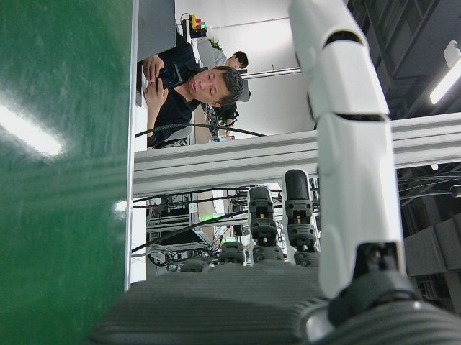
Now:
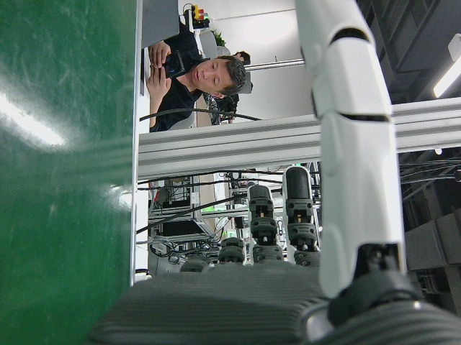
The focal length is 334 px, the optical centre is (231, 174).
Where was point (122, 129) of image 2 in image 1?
[118, 153]
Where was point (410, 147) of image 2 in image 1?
[407, 163]
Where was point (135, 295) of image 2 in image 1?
on the gripper
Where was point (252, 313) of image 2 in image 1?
on the gripper
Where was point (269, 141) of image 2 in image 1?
[266, 158]
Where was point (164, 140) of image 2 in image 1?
[161, 158]
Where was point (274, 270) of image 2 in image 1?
on the gripper
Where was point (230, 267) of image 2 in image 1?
on the gripper
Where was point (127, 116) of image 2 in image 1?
[123, 139]
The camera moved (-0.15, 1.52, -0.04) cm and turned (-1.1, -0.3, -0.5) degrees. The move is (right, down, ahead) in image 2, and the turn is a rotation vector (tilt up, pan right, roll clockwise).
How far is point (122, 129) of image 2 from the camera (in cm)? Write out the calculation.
In image 1: (118, 153)
Lens distortion: small
With the camera's turn undone = (118, 153) rotated by (1.1, 0.3, 0.5) degrees = (120, 146)
Shift in y = 146 - 129 = 17 px
Pixels from centre = 146 - 174 = -28 px
Depth = (focal length × move down - pixels from centre × move ahead) / shift = (334 × 1.52 - (-28) × (-0.04)) / 17 = (507.68 - 1.12) / 17 = 506.56 / 17 = 29.8 cm
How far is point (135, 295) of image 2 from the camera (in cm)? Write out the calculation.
In image 1: it moves with the camera, so can't triangulate
Depth ≈ 9.3 cm
